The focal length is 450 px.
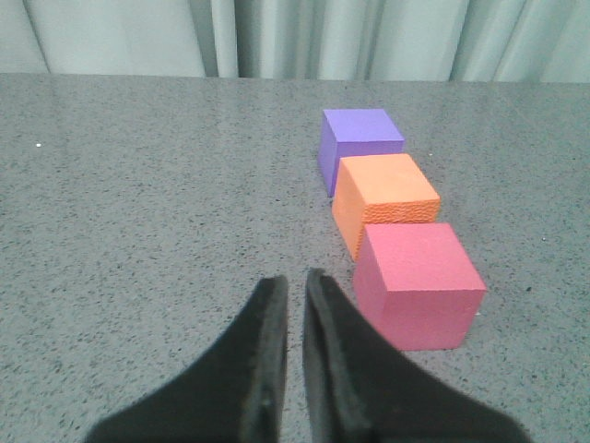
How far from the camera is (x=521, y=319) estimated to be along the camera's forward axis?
319 millimetres

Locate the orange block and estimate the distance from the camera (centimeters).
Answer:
[383, 197], 32.2 centimeters

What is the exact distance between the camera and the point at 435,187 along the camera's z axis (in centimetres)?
44.2

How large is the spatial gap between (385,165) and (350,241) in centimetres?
6.6

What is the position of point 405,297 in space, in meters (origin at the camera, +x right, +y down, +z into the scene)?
(0.062, 0.055, 0.259)

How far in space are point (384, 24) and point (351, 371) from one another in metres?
0.632

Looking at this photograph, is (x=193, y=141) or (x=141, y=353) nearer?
(x=141, y=353)

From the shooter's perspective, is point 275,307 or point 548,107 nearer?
point 275,307

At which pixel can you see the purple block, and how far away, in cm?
(359,142), 38.8 cm

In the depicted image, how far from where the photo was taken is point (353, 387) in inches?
2.54

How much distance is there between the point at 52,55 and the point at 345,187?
17.47 inches

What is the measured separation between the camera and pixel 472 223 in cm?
40.1

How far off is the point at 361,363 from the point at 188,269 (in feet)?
0.921

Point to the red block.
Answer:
[417, 281]

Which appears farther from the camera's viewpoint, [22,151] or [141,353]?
[22,151]

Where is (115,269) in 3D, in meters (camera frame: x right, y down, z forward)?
(-0.131, 0.050, 0.332)

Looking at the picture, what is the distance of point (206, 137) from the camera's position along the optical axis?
48.9cm

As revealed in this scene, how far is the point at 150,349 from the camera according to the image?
0.924 feet

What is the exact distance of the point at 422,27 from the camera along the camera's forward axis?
616mm

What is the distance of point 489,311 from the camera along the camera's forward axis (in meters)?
0.323
